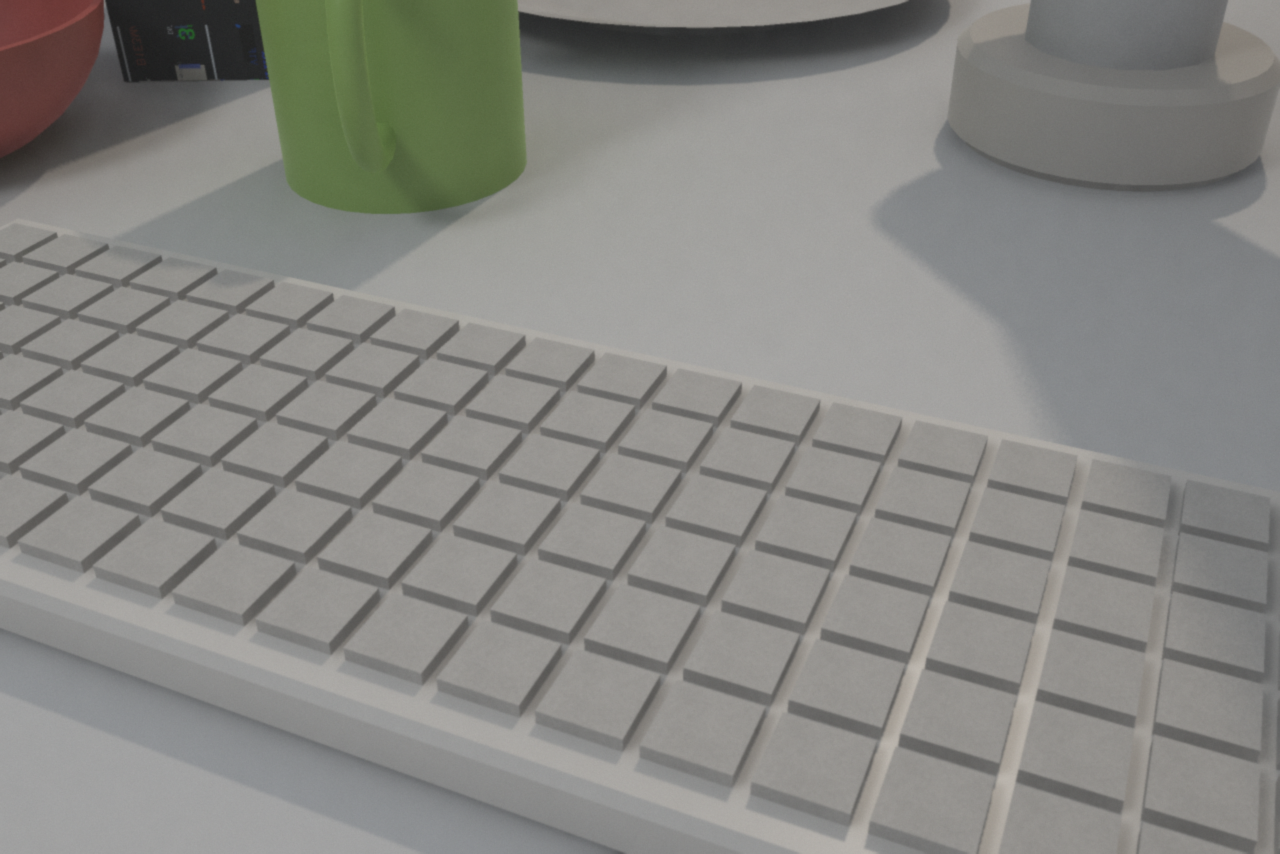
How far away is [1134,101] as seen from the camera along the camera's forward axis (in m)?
0.409

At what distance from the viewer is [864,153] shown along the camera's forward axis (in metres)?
0.458

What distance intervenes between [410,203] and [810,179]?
13.6 cm

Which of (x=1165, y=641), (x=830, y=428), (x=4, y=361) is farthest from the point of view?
(x=4, y=361)

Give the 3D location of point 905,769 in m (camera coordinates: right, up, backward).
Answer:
(0.042, -0.054, -0.201)

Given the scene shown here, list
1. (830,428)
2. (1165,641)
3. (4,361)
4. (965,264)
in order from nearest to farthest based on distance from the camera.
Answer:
(1165,641)
(830,428)
(4,361)
(965,264)

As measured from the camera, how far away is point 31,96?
1.383ft

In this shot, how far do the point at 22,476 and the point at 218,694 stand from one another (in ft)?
0.257

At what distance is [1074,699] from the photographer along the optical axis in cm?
21.4

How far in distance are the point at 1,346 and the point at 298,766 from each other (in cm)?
15.5

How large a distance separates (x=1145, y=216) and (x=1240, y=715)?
0.241 meters

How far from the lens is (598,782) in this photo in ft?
0.667

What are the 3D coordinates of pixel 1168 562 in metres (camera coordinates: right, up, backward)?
(0.103, -0.026, -0.247)

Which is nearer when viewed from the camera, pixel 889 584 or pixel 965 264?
pixel 889 584

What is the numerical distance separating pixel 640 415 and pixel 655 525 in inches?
1.60

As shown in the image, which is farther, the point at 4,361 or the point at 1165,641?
the point at 4,361

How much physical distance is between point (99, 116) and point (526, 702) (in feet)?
1.229

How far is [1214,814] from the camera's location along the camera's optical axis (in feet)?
0.636

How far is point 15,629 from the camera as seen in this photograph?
24.9 cm

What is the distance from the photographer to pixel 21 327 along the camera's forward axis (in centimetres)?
32.1

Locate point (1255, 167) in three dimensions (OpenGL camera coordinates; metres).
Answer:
(0.215, 0.091, -0.445)

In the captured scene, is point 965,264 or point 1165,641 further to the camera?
point 965,264

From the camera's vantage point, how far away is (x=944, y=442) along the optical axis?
277 mm
